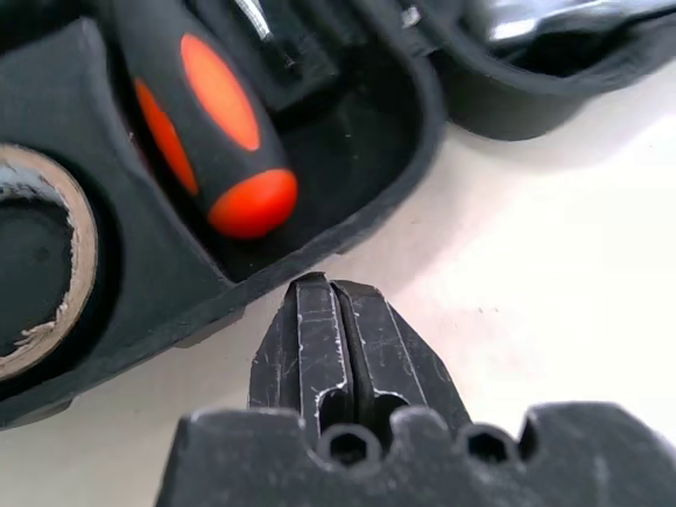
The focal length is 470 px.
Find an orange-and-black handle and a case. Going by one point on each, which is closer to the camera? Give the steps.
Orange-and-black handle: at (216, 136), depth ≈ 10.6 cm
Case: at (361, 119), depth ≈ 13.2 cm
Depths: 10.6 < 13.2
Closer: orange-and-black handle
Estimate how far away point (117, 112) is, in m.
0.114
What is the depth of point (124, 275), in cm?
10.5
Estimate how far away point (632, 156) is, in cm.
14.3
